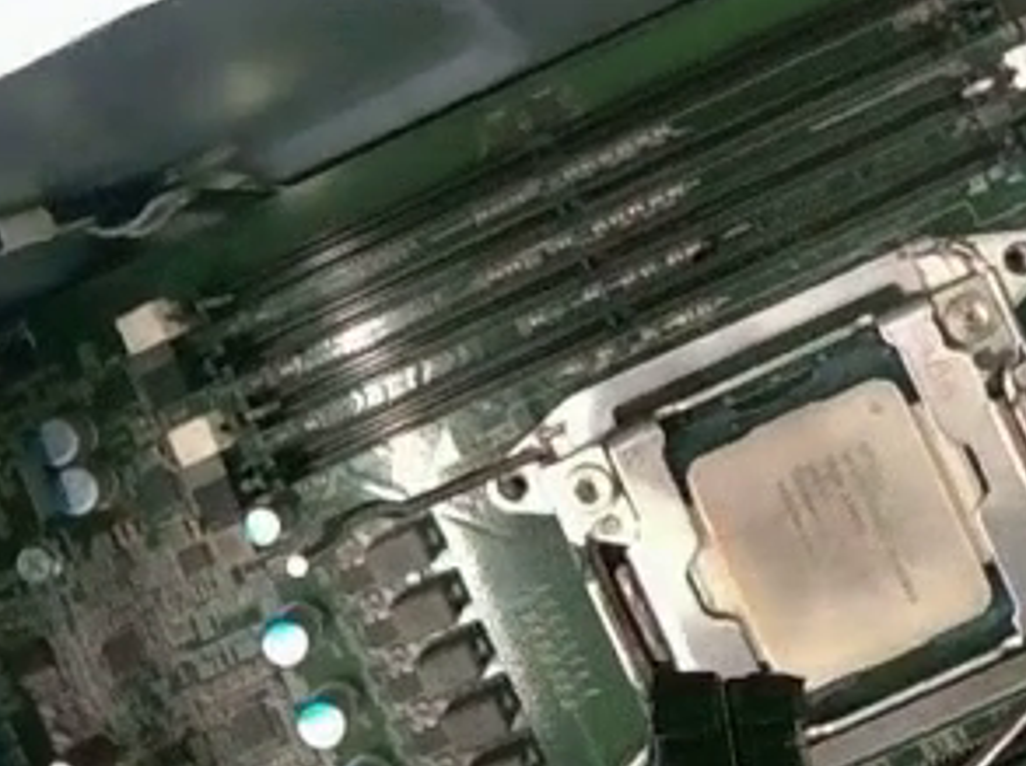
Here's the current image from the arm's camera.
Operator: how wide the chip near (842,561) is?
Robot: 0.042 m
Operator: what is distance of the chip near (842,561) to the camera
Robot: 0.226 m
